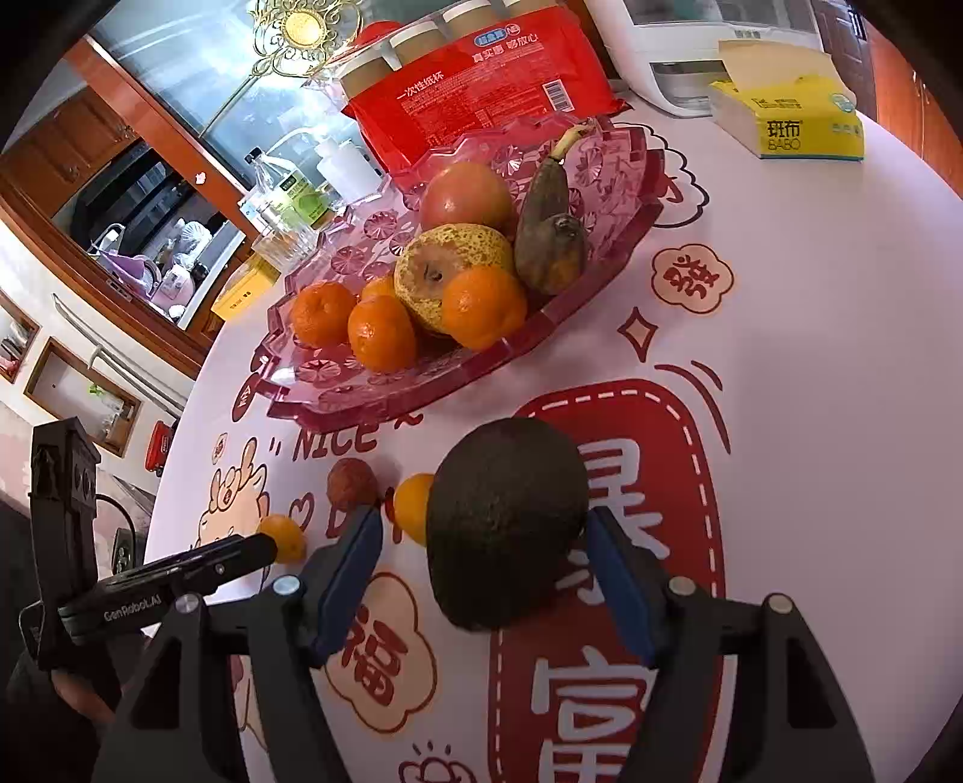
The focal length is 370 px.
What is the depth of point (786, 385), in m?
0.124
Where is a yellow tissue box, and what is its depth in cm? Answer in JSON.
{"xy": [256, 276], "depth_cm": 49.6}
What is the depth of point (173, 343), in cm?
95.8
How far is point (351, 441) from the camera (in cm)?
23.5
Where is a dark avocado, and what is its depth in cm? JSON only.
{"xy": [510, 493], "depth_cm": 10.3}
